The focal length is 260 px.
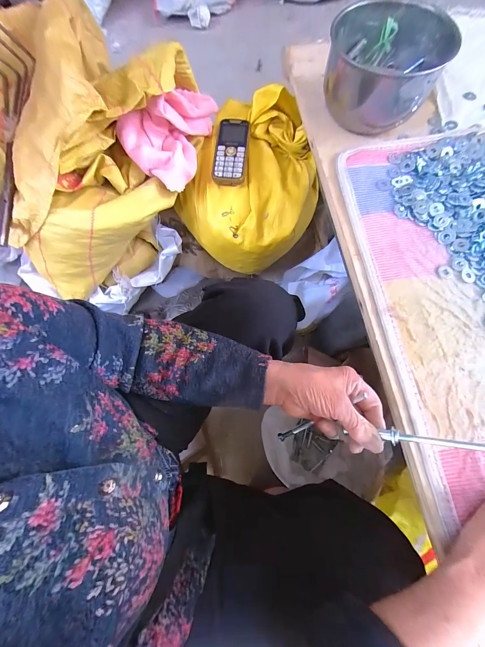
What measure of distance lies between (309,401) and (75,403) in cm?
21.8

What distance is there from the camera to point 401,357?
1.009ft

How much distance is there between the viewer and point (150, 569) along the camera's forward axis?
0.231m

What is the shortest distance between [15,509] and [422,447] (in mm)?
354

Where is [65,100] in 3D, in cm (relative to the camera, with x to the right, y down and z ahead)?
(-22.6, -28.4, 32.9)

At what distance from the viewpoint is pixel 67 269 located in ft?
1.610

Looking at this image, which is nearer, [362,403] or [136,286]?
[362,403]

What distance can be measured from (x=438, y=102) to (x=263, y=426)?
26.77 inches

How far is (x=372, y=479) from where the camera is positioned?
0.507 meters

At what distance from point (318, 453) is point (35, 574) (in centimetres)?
68.7

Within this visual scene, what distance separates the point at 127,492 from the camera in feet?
0.763

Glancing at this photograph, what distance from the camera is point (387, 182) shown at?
0.378m

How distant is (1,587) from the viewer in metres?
0.137

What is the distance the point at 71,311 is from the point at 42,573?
205mm

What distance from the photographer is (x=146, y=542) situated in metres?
0.228

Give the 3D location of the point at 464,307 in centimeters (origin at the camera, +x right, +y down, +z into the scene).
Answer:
(27.9, -2.0, 32.5)

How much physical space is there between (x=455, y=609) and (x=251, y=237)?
19.34 inches

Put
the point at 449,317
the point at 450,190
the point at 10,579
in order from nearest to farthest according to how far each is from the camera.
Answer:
the point at 10,579, the point at 449,317, the point at 450,190

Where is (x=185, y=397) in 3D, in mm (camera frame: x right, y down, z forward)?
(-72, 93, 326)

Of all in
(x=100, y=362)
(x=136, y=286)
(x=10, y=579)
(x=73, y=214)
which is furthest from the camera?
(x=136, y=286)

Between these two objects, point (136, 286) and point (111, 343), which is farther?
point (136, 286)

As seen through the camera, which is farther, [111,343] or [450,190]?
[450,190]

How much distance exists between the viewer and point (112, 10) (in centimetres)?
118.1
